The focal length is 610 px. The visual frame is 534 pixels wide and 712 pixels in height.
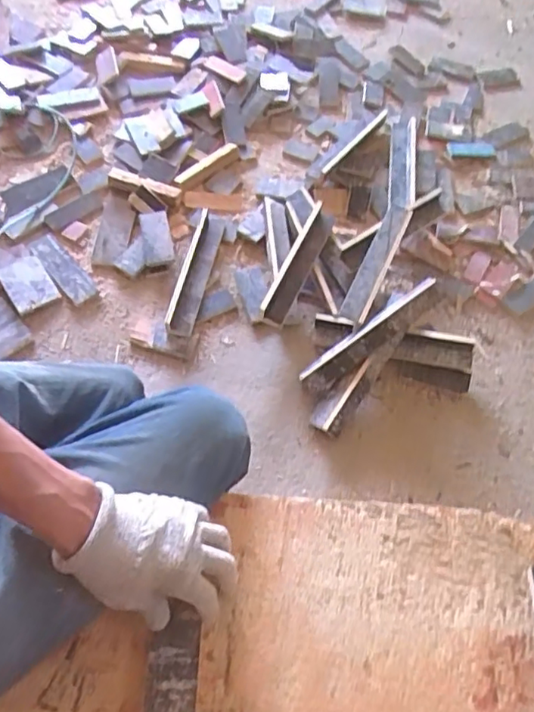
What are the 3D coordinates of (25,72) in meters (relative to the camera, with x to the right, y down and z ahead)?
(-0.806, -0.947, 1.991)

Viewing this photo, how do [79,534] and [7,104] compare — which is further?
[7,104]

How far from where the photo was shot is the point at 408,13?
7.116 ft

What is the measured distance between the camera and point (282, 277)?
5.112 feet

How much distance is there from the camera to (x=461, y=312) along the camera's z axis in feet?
5.175

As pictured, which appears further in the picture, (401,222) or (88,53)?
(88,53)

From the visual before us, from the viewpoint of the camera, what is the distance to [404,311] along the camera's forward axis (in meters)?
1.396

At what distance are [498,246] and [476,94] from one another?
22.27 inches

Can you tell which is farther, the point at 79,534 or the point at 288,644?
the point at 288,644

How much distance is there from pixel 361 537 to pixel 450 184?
1.451m

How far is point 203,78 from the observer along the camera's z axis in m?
1.962

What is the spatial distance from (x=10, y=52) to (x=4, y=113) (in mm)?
325

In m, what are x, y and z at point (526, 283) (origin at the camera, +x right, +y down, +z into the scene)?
(0.684, -0.191, 1.614)

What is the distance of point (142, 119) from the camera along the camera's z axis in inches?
73.13

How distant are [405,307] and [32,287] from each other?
37.35 inches

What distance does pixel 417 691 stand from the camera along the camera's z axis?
55.5cm

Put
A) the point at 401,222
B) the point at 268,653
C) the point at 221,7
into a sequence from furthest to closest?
the point at 221,7 → the point at 401,222 → the point at 268,653

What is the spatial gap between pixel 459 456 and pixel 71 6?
197.3cm

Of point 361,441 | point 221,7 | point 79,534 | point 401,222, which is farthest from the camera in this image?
point 221,7

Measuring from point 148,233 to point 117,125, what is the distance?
47.4cm

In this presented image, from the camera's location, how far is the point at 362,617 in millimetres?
588

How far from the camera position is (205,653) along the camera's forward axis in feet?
1.858

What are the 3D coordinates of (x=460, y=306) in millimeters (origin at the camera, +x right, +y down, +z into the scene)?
(502, -129, 1585)
